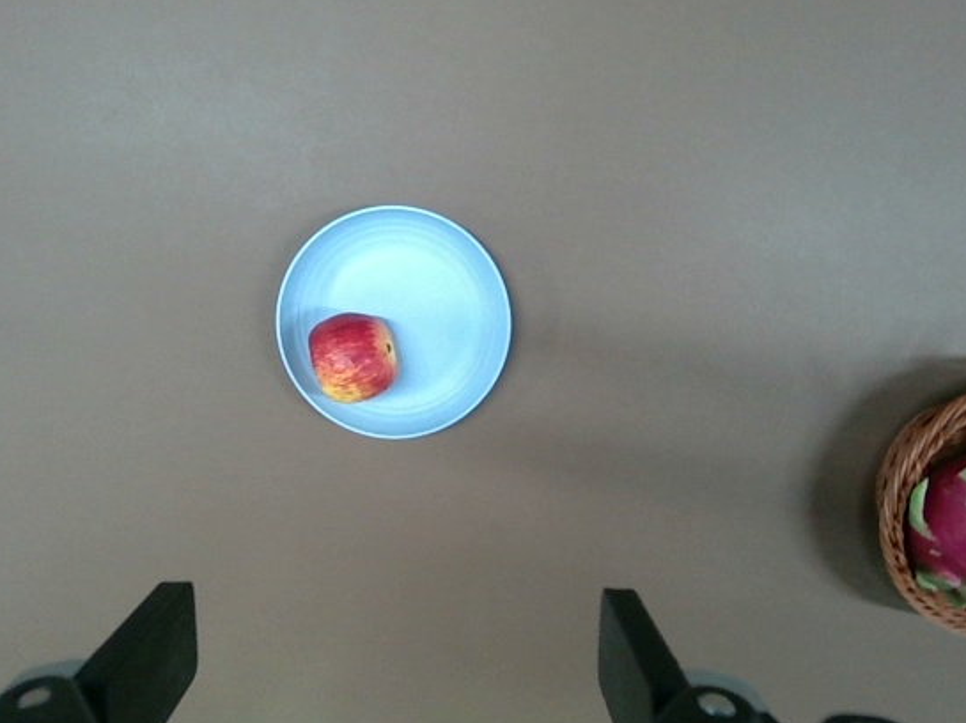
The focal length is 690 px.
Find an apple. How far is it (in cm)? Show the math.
Pixel: (351, 344)
Edge pixels: (346, 312), (361, 401)
Size in pixels = sqrt((361 - 346)**2 + (401 - 312)**2) = 90 px
Real size ~ 7.3 cm
Distance = focal length * real size / size in pixels = 690 * 7.3 / 90 = 56.0 cm
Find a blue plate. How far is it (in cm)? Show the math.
Pixel: (403, 264)
Edge pixels: (277, 322), (511, 322)
Size in pixels = 511 - 277 = 234 px
Real size ~ 20.0 cm
Distance = focal length * real size / size in pixels = 690 * 20.0 / 234 = 59.0 cm
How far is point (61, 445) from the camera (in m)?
0.637
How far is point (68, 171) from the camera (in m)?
0.586
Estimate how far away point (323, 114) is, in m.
0.575
